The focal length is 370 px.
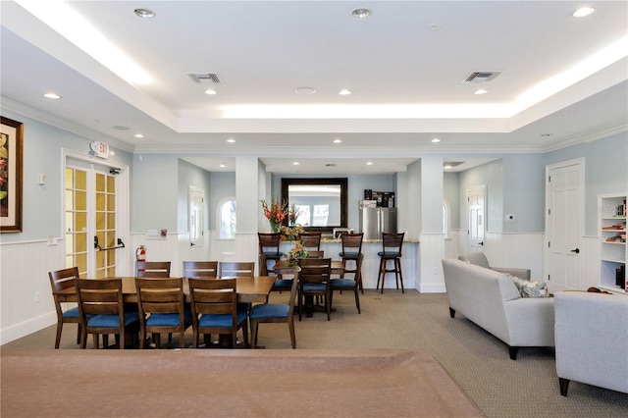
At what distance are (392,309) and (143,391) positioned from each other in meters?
4.65

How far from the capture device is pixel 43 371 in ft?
4.24

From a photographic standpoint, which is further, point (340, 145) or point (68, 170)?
point (340, 145)

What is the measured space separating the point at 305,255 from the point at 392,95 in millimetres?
2425

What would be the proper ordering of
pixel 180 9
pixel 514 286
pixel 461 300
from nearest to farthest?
pixel 180 9 < pixel 514 286 < pixel 461 300

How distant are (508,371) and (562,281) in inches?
144

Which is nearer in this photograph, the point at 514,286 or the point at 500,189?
the point at 514,286

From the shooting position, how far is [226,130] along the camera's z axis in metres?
5.49

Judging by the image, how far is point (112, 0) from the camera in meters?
2.70

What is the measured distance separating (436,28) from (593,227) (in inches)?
165

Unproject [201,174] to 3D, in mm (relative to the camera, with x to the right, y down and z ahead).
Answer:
(-2550, -791, 8461)

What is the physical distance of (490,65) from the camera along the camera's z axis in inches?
153

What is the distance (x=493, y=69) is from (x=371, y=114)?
185 cm

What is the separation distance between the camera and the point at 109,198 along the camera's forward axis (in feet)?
19.8

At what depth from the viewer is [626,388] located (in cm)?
259

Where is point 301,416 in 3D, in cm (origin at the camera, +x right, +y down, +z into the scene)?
(-3, 56, 101)

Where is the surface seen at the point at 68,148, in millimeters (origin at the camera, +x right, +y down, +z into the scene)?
(-3222, -791, 4887)

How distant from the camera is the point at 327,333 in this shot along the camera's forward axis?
14.2 feet

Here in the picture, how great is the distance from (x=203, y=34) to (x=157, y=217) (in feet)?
13.5

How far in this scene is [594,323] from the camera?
2.66m

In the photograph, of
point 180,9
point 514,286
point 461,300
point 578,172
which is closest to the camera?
point 180,9

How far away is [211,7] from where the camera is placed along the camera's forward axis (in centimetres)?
278
